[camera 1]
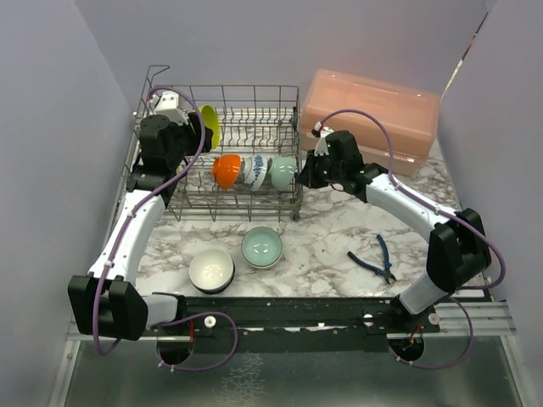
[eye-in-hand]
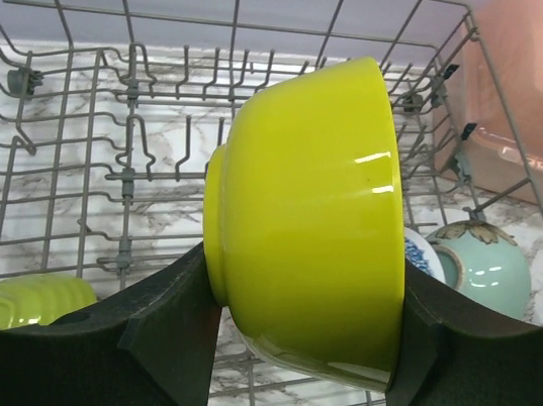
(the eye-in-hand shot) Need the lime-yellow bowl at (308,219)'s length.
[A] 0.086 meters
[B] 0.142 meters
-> [A] 0.086 meters
